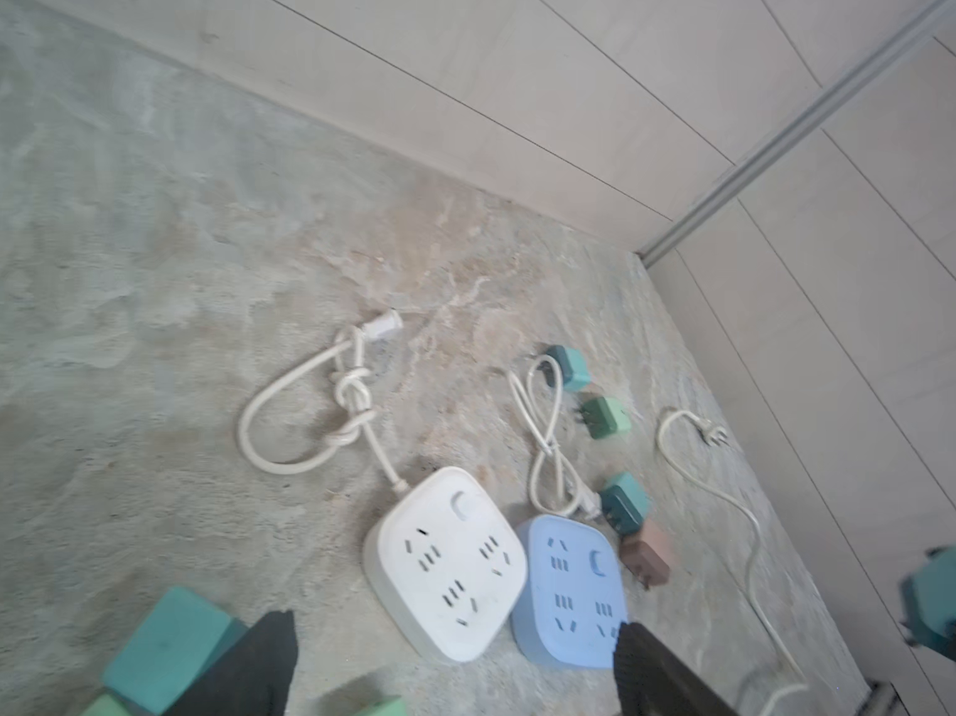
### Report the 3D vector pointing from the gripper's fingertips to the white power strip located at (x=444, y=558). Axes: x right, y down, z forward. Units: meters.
(-0.006, 0.050, 0.174)

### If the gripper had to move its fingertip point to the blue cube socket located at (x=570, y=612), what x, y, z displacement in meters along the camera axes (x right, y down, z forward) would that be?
(0.084, 0.100, 0.210)

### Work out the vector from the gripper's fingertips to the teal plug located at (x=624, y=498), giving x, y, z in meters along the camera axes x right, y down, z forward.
(0.166, 0.049, 0.317)

